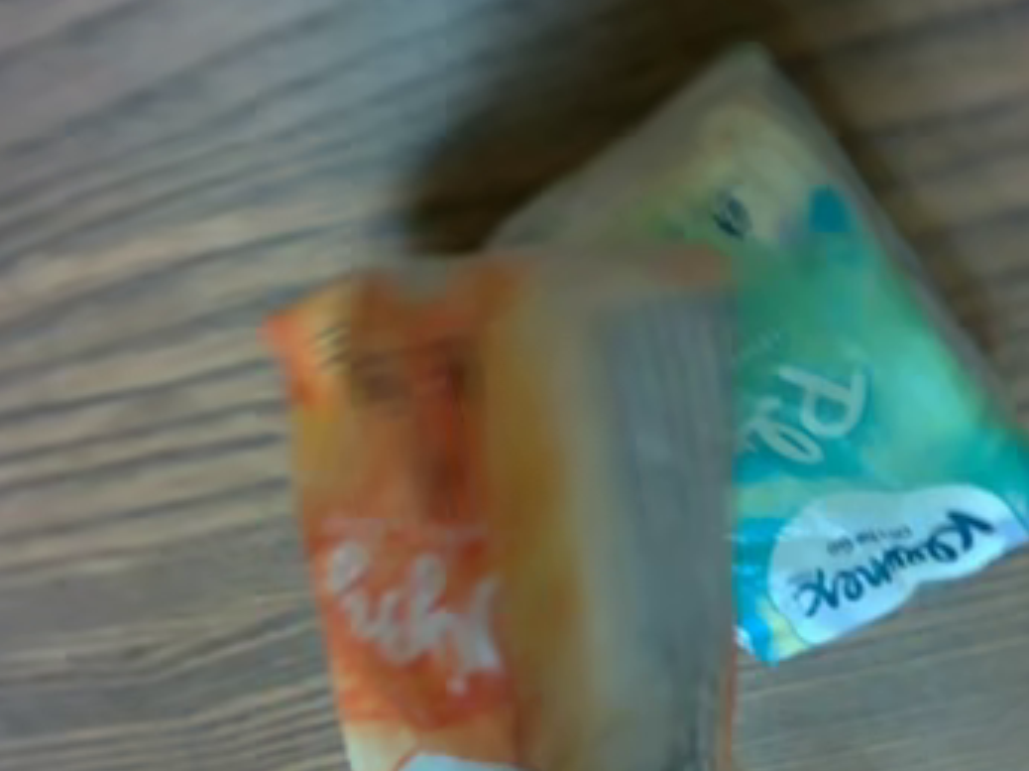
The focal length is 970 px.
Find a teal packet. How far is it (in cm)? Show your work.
Pixel: (896, 486)
Opposite edges: (634, 133), (915, 589)
Span in the image = √((915 − 634)² + (589 − 133)²) = 536 px
Real span ≈ 7.0 cm
Distance = focal length × real span / span in the image = 970 × 7.0 / 536 = 12.7 cm
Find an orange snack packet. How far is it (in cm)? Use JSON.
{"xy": [554, 584], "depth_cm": 7.5}
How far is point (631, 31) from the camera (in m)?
0.12
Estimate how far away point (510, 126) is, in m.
0.13
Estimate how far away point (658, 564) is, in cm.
8.0
